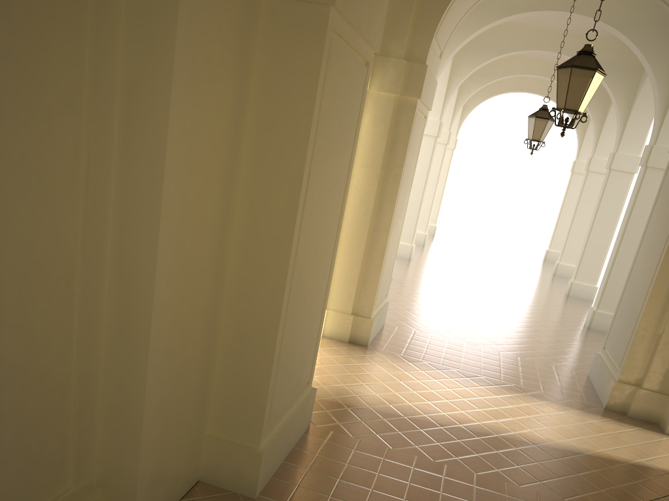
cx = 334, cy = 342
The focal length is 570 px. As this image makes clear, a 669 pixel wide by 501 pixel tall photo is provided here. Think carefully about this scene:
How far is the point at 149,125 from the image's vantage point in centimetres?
299

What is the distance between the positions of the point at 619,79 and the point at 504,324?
8.09 metres

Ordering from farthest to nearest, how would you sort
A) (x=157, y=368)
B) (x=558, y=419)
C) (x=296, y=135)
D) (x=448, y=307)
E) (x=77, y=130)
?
(x=448, y=307) > (x=558, y=419) > (x=296, y=135) > (x=157, y=368) > (x=77, y=130)

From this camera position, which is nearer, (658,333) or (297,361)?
(297,361)

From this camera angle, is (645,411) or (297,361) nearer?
(297,361)

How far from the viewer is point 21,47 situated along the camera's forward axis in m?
2.39

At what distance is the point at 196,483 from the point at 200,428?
0.53 metres

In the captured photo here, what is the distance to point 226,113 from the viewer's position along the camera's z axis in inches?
139

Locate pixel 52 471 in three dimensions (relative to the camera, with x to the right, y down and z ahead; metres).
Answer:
(-1.64, 0.76, 3.33)

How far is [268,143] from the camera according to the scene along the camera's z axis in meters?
3.86

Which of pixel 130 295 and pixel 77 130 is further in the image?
pixel 130 295

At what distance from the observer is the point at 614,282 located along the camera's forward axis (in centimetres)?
1251

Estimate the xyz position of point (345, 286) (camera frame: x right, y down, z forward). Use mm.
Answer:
(162, -825, 8576)

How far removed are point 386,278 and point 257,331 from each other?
17.2ft

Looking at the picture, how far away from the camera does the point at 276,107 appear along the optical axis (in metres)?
3.79

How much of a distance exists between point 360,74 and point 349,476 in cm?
343

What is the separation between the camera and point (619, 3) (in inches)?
440

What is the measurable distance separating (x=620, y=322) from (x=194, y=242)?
7238 millimetres

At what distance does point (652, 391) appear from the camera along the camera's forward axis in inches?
309

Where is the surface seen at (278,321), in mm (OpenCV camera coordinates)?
(-410, -145, 4197)

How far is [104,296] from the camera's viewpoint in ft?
10.9

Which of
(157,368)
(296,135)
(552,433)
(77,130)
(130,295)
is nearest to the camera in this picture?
(77,130)

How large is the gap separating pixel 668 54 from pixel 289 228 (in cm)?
1106
